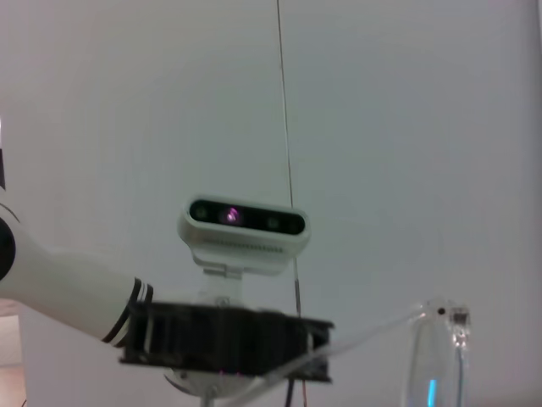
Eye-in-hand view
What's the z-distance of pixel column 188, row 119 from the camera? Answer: 699 mm.
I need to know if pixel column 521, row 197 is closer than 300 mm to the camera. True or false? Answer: False.
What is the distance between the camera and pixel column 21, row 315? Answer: 699 mm.
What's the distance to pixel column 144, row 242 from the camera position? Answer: 708 mm.
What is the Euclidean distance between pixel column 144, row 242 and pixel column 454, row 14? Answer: 515 mm.
